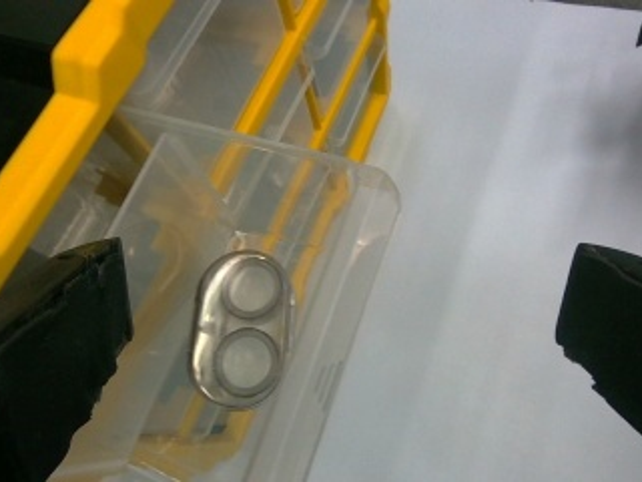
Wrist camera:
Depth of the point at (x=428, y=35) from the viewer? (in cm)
51.6
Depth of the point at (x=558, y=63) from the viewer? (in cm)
47.5
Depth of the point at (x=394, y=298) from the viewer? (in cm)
40.4
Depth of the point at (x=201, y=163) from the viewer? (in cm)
15.5
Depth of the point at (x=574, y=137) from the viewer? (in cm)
44.0
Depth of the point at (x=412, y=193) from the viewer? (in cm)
44.1
